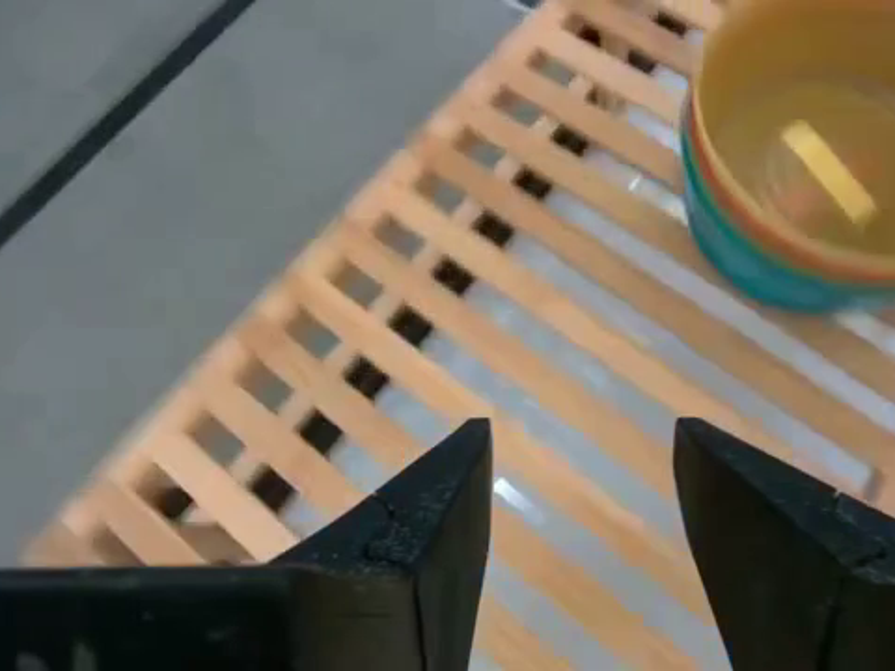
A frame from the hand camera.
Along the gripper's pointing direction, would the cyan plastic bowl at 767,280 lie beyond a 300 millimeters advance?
No.
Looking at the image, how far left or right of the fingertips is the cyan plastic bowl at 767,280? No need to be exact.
Should be 7 centimeters to the right.
